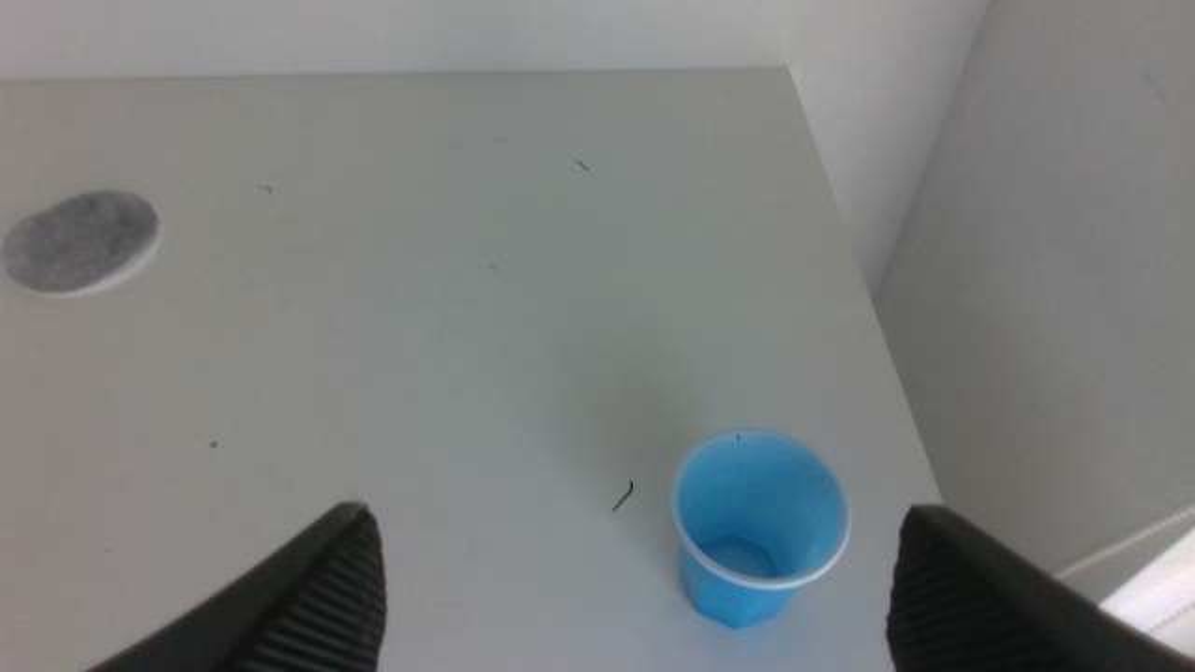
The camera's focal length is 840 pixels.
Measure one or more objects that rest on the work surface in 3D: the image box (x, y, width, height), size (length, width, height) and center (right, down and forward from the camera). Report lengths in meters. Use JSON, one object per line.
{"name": "blue plastic cup", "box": [672, 429, 178, 198], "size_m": [0.066, 0.066, 0.075], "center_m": [0.064, 0.091, 0.363]}

